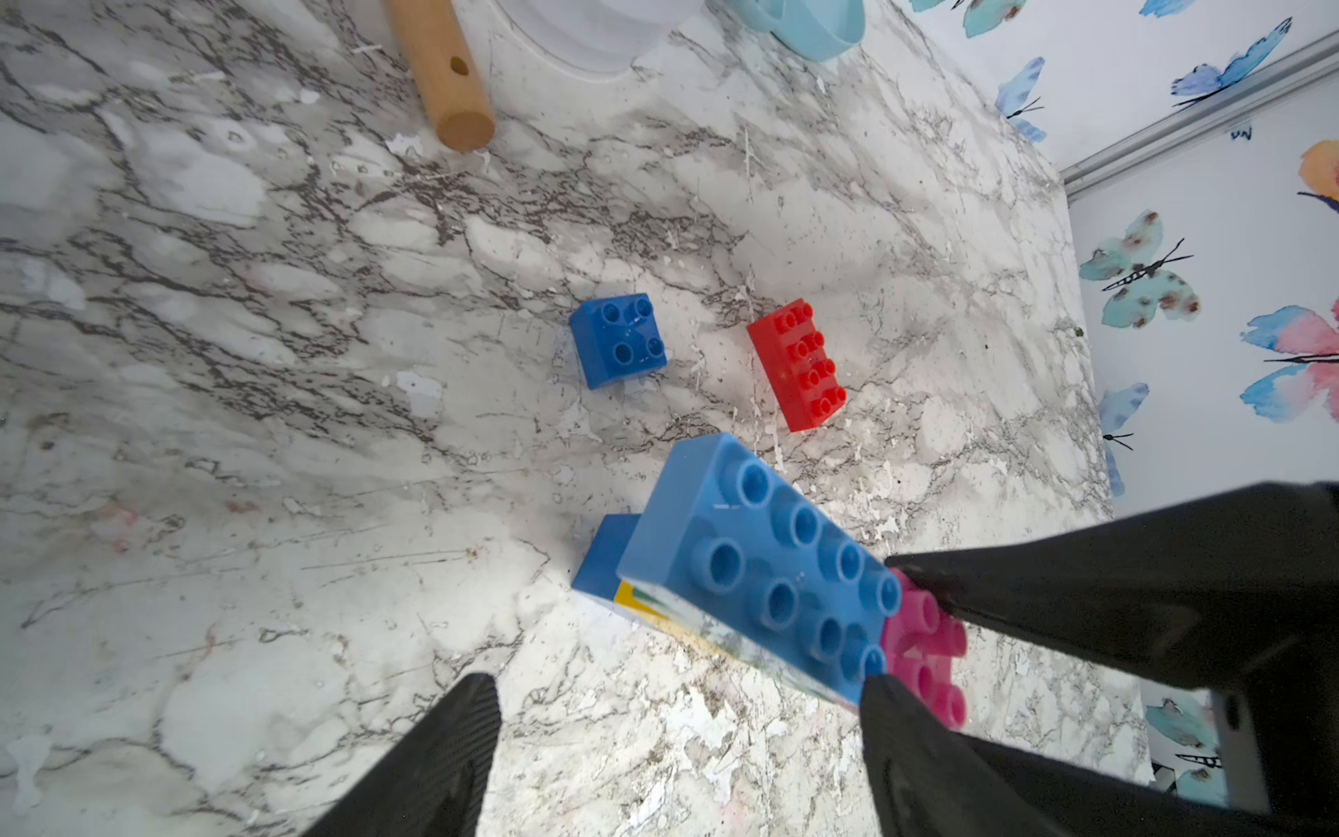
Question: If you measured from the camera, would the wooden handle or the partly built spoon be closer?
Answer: the partly built spoon

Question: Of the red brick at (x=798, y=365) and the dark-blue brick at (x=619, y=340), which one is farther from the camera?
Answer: the red brick

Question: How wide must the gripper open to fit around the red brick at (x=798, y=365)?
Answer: 37 mm

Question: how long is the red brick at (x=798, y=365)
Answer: 63 mm

